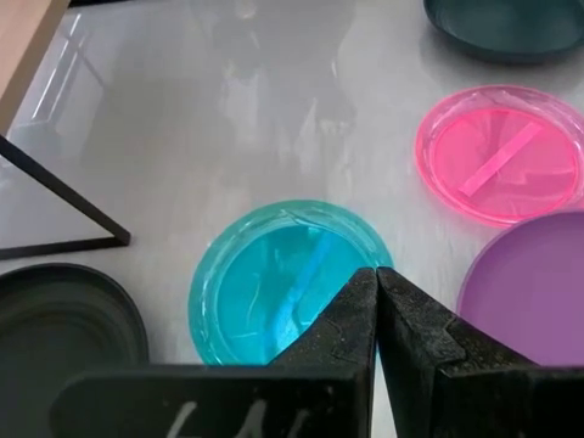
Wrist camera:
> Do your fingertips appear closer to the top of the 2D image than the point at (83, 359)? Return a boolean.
True.
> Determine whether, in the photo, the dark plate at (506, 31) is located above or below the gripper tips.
In the photo, the dark plate at (506, 31) is above the gripper tips.
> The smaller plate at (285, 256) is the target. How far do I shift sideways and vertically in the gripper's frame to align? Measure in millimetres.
You'd move 56 mm to the left and 79 mm down.
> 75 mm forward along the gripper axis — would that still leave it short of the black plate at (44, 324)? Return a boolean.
True
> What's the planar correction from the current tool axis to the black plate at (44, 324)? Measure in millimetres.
The alignment correction needed for the black plate at (44, 324) in the gripper's frame is 242 mm to the left and 122 mm down.
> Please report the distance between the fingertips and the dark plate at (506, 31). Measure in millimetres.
Roughly 434 mm.
